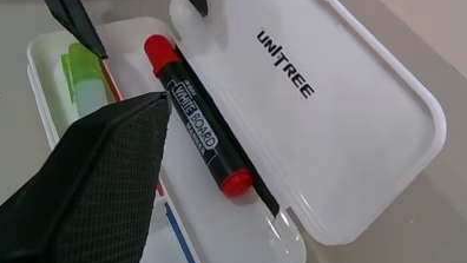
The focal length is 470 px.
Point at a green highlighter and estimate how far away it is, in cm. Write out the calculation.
Position in the image: (85, 80)
Edges: (67, 82), (101, 73)
Size in pixels = √((101 − 67)² + (82 − 73)²) = 35 px
Real size ≈ 1.9 cm
Depth = focal length × real size / size in pixels = 470 × 1.9 / 35 = 25.5 cm
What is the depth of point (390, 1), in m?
0.429
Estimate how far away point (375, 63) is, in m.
0.207
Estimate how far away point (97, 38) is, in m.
0.256
